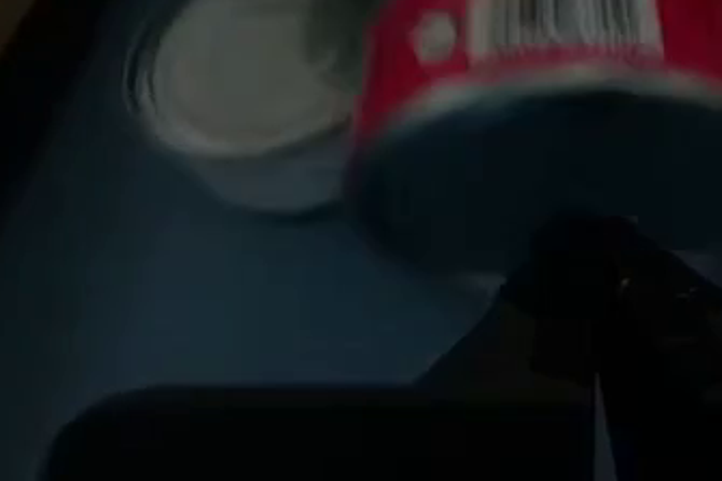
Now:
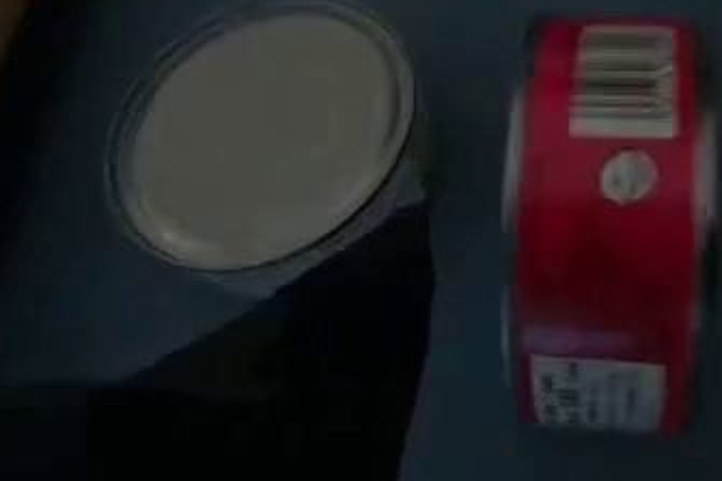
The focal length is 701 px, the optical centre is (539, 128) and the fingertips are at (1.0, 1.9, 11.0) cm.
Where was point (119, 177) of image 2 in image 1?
[136, 85]
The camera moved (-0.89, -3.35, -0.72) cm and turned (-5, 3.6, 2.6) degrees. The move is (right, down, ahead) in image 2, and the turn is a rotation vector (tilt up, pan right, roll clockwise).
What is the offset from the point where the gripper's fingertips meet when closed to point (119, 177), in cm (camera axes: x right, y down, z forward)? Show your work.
Match in image 1: (136, 85)
Lens distortion: small
Corrected for the turn = (136, 85) rotated by (5, -3.6, -2.6) degrees = (68, 40)
Parallax in y = 40 - 177 = -137 px
Pixels from centre = 40 - 128 = -88 px
Depth = (focal length · move down - pixels from centre · move ahead) / parallax = (701 · (-3.35) - (-88) · (-0.72)) / (-137) = (-2348.35 - 63.36) / (-137) = -2411.71 / (-137) = 17.6 cm
Right of the camera ≈ -10.7 cm
Down from the camera ≈ 1.3 cm
From the fingertips = (right, down, depth) - fingertips = (-10.7, 1.3, 17.6) - (1.0, 1.9, 11.0) = (-11.7, -0.6, 6.6) cm
Between the fingers? no
